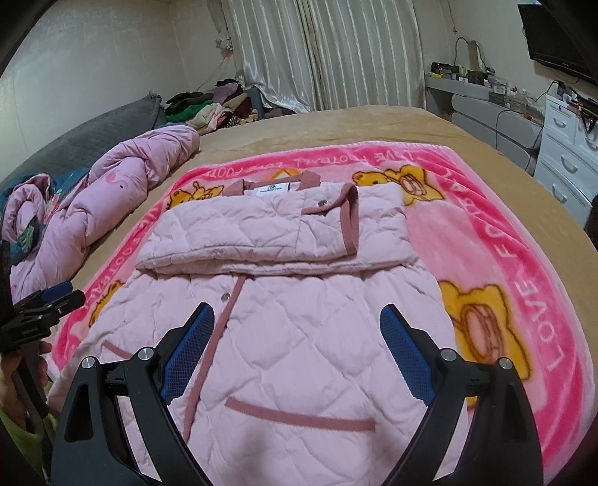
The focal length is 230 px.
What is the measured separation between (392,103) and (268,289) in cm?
277.9

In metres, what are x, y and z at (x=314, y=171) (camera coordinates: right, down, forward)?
(0.048, -0.208, 0.615)

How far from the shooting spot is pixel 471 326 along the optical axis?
20.6 centimetres

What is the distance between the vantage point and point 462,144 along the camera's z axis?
631 millimetres

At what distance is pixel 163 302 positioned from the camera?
0.30 m

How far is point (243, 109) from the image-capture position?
2027 millimetres

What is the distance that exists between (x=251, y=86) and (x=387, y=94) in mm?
1583

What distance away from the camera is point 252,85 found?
2.16 m

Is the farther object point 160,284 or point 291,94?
point 291,94

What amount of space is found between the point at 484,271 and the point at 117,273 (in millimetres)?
770

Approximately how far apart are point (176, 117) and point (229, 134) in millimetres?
737

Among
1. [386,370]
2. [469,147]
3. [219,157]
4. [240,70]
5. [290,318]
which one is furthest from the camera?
[240,70]

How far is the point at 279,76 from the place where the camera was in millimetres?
2061

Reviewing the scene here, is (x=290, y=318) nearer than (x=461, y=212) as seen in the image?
Yes

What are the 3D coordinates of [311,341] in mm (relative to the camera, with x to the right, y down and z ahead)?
(15, 100, 225)

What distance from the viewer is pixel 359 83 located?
6.708ft

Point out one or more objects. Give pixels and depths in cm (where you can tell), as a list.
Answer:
- bunched pink duvet [112,194]: 65.5 cm
- pale pink quilted jacket [299,337]: 23.2 cm
- pink cartoon blanket [523,239]

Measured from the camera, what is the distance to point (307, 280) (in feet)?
0.98
